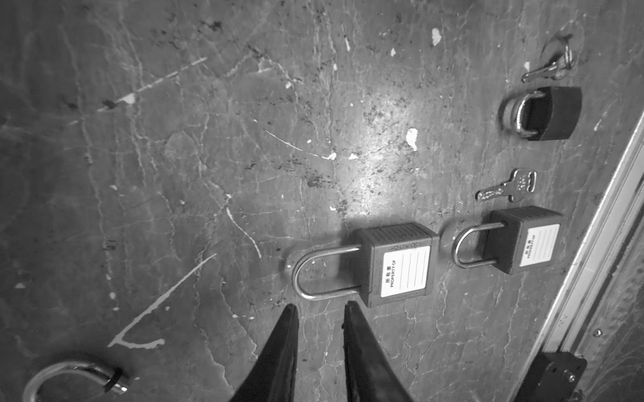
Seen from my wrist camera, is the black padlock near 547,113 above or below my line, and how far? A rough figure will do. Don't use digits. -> Up: six centimetres
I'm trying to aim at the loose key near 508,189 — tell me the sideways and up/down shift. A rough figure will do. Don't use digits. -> Right: fourteen centimetres and up: two centimetres
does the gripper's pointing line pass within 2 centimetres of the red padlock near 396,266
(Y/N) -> N
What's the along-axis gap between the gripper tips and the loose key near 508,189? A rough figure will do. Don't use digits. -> Eight centimetres
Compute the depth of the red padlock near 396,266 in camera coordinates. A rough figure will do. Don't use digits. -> Thirteen centimetres
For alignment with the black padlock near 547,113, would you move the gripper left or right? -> Right
